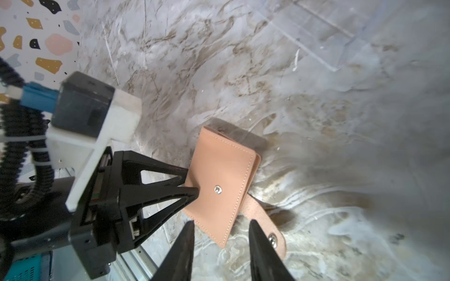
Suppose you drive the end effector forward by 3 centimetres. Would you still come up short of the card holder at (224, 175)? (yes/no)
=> yes
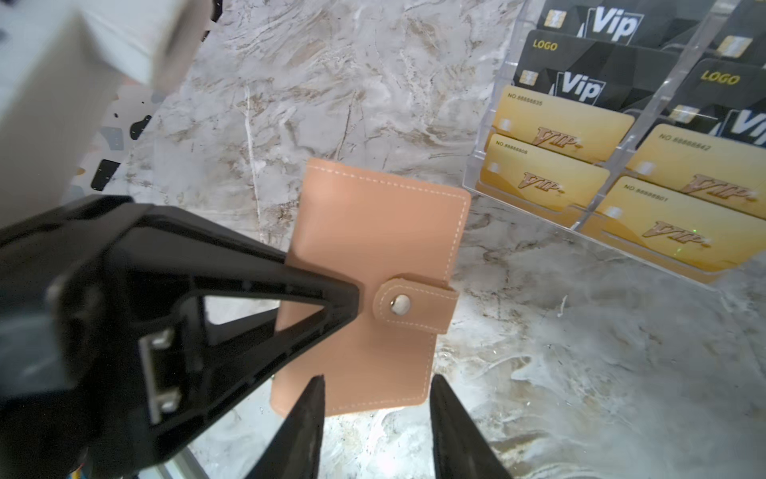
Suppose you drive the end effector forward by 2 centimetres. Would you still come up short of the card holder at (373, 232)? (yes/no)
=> yes
